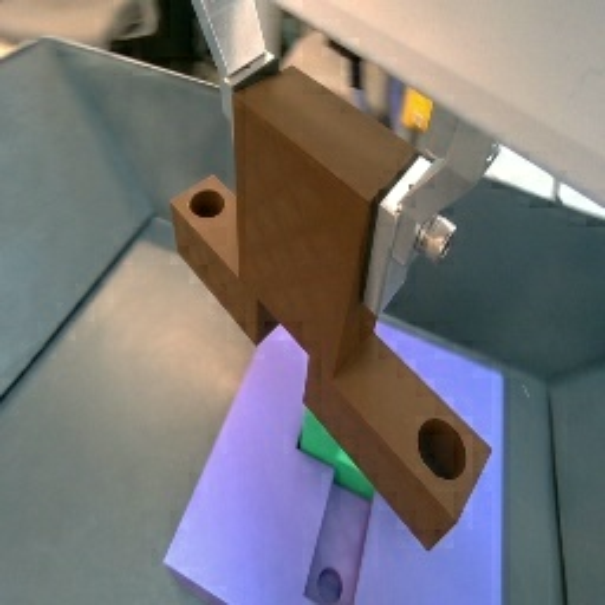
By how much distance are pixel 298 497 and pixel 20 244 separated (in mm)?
364

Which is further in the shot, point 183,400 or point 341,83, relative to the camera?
point 341,83

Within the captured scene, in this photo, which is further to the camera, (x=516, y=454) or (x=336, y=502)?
(x=516, y=454)

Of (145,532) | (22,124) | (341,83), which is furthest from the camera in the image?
(341,83)

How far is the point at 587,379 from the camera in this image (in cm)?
38.7

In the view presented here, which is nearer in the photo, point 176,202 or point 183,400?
point 176,202

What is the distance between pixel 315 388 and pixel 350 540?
17.4 centimetres

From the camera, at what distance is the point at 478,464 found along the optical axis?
14.0 centimetres

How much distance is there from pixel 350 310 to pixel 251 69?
0.244 feet

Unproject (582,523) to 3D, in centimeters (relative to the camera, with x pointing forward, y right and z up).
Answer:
(32.4, 25.4, -14.7)

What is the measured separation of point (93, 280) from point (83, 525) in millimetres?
225

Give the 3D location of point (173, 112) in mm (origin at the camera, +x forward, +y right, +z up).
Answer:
(454, -151, 177)

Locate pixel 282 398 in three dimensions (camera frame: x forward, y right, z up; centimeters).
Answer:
(33.0, -1.2, -6.4)

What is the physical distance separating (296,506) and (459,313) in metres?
0.263

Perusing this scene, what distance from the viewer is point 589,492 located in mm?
332

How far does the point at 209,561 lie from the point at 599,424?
0.372 m

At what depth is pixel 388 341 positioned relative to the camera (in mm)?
371

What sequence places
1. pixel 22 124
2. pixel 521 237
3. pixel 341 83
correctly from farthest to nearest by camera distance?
1. pixel 341 83
2. pixel 22 124
3. pixel 521 237

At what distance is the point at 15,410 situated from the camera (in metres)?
0.364

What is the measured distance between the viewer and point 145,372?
0.396 metres

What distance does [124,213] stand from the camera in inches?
19.52

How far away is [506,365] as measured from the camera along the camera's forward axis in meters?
0.431

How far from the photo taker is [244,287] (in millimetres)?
177
